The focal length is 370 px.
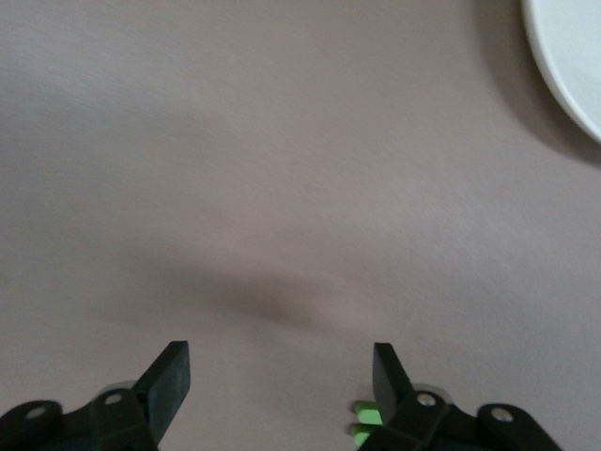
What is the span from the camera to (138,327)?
0.631 feet

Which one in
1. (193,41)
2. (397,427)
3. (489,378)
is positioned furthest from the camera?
(489,378)

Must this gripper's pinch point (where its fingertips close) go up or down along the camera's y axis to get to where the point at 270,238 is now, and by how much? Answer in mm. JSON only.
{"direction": "up", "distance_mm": 58}

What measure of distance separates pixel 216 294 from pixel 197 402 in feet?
0.21

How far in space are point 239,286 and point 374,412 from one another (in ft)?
0.34

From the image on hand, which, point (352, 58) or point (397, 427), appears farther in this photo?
point (352, 58)

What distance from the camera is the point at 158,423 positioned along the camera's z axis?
12.1cm

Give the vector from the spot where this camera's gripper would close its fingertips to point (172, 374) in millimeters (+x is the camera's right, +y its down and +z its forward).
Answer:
(-39, -8, -29)

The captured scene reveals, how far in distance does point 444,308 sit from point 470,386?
52mm

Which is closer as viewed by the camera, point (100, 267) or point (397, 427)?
point (397, 427)

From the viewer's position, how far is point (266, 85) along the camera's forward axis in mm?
179

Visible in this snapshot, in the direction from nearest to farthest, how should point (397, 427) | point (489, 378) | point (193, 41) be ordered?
point (397, 427)
point (193, 41)
point (489, 378)

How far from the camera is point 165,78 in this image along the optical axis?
0.17 m

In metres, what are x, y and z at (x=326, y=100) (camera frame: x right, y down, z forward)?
(0.011, -0.065, 0.182)

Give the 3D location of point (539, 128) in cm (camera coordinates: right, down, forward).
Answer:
(12.5, -5.4, 19.2)

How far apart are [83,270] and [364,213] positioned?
5.85 inches

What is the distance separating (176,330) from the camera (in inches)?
7.63

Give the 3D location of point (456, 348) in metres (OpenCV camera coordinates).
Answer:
(0.088, 0.068, 0.207)

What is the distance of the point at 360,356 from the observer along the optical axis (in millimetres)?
204

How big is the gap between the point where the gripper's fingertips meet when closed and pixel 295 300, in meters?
0.04

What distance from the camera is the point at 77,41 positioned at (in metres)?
0.17

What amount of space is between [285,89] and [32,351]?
0.623 ft

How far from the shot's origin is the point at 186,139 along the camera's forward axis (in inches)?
7.08

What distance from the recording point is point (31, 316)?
0.615 ft

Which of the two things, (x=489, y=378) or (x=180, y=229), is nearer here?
(x=180, y=229)

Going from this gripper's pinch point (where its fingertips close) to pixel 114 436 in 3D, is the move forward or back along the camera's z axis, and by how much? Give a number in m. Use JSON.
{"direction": "back", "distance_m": 0.079}

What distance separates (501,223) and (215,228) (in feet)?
0.51
